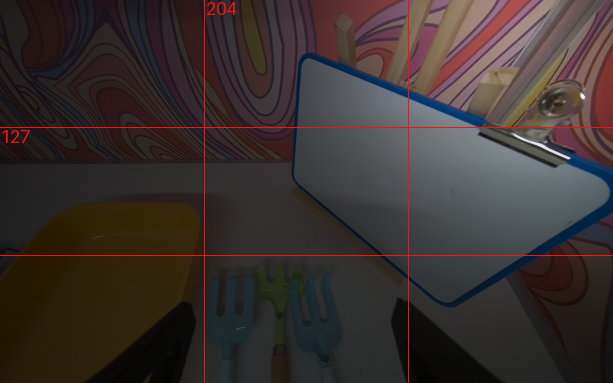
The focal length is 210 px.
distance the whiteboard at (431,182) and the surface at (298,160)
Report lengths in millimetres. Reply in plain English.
I get 208 mm.
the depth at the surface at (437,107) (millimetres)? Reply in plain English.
About 187 mm.
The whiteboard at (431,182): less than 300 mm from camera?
yes
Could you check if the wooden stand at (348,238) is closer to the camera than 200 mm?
no
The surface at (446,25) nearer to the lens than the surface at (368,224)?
yes
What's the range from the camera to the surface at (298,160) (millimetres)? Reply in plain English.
I'd say 372 mm.
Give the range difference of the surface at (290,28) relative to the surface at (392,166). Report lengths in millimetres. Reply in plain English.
106 mm, approximately.
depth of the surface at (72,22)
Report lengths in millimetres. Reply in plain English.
The camera is 350 mm from the surface at (72,22).
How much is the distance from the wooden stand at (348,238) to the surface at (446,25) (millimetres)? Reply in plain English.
It comes to 260 mm.
